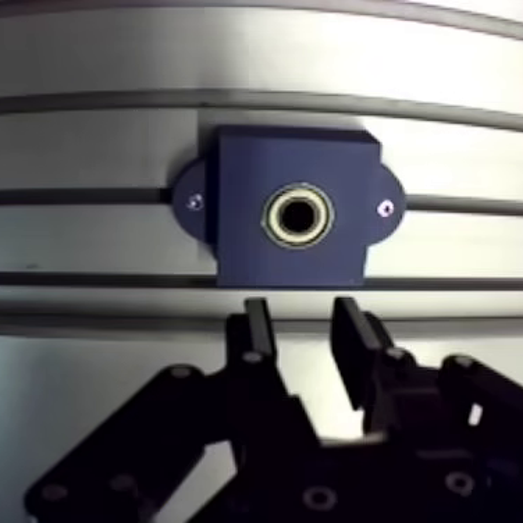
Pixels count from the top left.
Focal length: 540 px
For my lab report, what is the width of the bearing?
[1] 32 millimetres
[2] 64 millimetres
[3] 254 millimetres
[4] 128 millimetres
=> 1
For my lab report, what is the width of the blue housing?
[1] 30 millimetres
[2] 127 millimetres
[3] 78 millimetres
[4] 48 millimetres
=> 3
How long is the blue housing?
[1] 257 millimetres
[2] 120 millimetres
[3] 175 millimetres
=> 2
